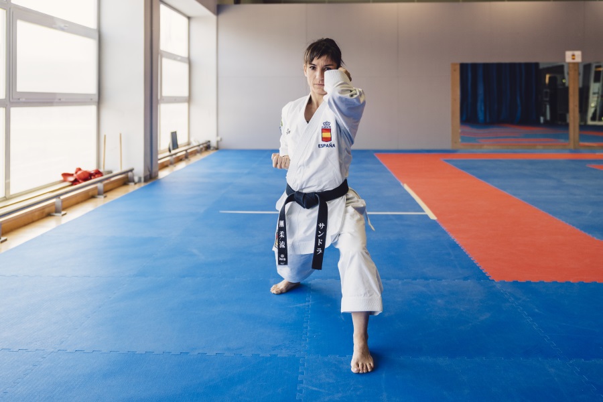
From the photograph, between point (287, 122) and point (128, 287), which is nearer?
point (287, 122)

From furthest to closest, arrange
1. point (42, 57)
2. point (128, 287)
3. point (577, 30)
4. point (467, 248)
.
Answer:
point (577, 30) > point (42, 57) > point (467, 248) > point (128, 287)

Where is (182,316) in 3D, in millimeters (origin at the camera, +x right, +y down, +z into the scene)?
(-634, 616, 3064)

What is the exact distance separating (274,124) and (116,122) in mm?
5947

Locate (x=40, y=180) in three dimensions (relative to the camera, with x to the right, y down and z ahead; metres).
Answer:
(-2.98, -0.23, 6.57)

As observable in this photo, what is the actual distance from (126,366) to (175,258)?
5.81 ft

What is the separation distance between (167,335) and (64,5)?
5.61 metres

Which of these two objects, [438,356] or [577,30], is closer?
[438,356]

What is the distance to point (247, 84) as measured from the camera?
13.6 m

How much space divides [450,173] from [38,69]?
602 cm

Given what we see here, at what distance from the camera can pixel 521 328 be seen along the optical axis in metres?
2.91

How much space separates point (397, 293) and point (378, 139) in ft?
34.4

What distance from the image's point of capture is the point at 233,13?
13.4m

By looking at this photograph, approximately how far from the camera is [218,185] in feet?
26.0

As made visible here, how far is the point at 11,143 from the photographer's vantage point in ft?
18.9

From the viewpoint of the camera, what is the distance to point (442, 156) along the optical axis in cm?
1187

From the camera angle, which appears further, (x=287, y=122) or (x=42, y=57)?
(x=42, y=57)

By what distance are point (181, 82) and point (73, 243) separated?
8655 mm

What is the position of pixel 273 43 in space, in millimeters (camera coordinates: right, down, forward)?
(-649, -3666, 13414)

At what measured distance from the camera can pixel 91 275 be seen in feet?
12.4

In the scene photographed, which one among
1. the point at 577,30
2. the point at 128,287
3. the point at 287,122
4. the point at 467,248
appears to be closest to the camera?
the point at 287,122

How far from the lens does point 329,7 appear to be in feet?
43.5

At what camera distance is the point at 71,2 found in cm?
720
